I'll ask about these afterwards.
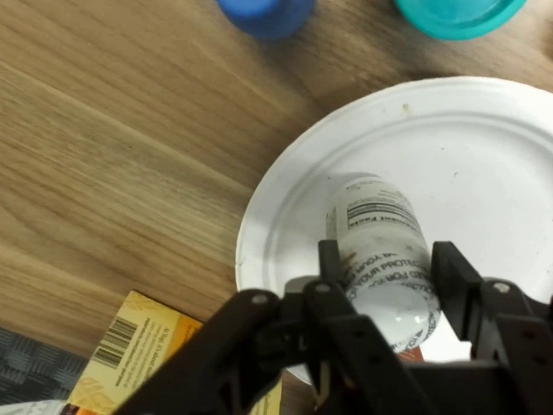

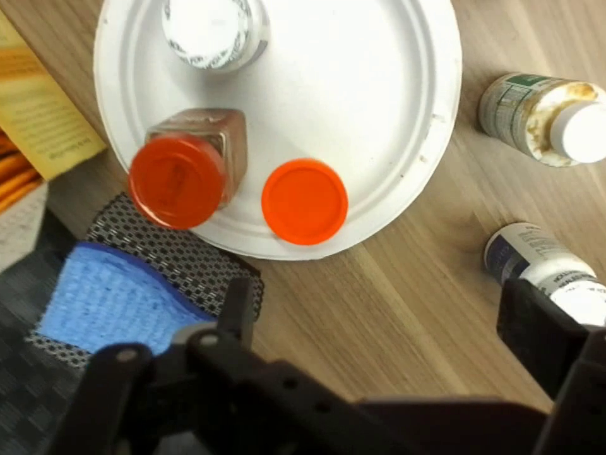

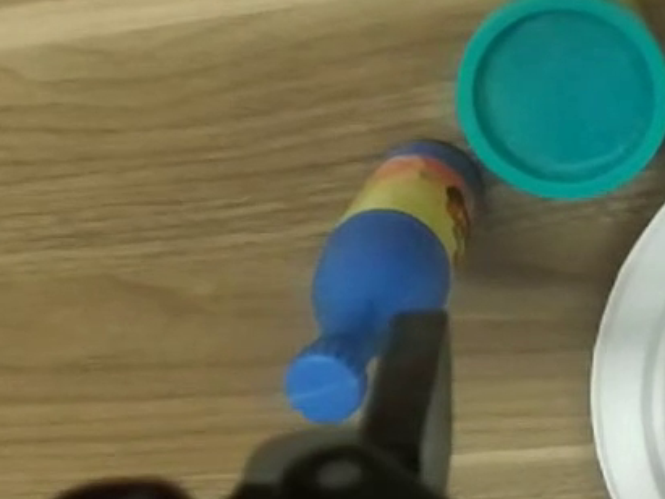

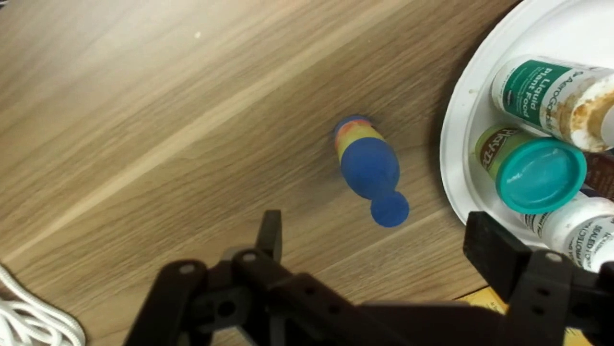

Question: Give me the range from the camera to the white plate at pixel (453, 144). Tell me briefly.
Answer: Roughly 24.4cm.

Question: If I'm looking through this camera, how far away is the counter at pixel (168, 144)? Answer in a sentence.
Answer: The depth is 25.7cm.

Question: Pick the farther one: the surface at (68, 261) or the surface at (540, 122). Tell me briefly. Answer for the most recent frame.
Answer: Looks like the surface at (68, 261).

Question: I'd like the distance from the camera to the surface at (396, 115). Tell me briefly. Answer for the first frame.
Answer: Roughly 19.1cm.

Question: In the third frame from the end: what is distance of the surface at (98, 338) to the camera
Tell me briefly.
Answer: 27.1cm, roughly.

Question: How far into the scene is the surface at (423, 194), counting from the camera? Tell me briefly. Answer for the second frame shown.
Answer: Depth: 32.2cm.

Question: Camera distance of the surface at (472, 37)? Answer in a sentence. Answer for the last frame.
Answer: I'd say 23.3cm.

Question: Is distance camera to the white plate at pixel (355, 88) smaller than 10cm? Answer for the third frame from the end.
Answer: No.

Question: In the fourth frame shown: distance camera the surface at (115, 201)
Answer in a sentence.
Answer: I'd estimate 27.4cm.

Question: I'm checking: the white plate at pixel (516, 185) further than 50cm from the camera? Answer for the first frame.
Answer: No.

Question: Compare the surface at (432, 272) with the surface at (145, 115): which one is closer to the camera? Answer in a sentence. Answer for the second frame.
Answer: The surface at (145, 115) is in front.

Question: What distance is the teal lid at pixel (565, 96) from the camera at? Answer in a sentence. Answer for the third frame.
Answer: That's 27.3cm.

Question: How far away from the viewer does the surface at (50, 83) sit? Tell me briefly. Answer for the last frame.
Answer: Estimated at 23.6cm.

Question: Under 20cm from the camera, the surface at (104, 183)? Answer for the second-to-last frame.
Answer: No.

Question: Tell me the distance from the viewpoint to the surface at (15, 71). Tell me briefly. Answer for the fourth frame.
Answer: Close to 23.2cm.

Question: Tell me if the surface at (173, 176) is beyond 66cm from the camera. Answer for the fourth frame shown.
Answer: No.

